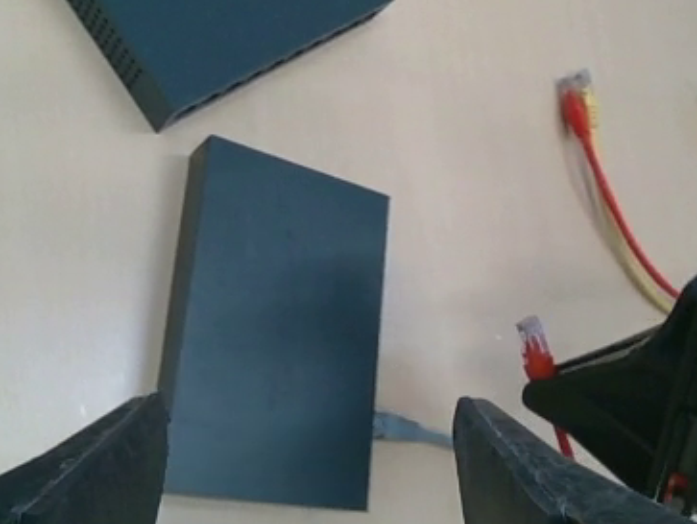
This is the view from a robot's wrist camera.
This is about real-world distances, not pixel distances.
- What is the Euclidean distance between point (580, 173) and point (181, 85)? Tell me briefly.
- The 3D distance between point (580, 173) and point (181, 85) comes to 29.1 centimeters.
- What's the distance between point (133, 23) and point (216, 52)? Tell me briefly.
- Between point (133, 23) and point (216, 52), the distance is 3.8 centimeters.
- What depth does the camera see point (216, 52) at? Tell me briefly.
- Measured from the camera, point (216, 52) is 35.4 centimeters away.
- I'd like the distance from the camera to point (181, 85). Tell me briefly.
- The camera is separated from point (181, 85) by 34.1 centimeters.
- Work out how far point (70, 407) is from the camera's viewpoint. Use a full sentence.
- The estimated depth of point (70, 407) from the camera is 30.2 centimeters.
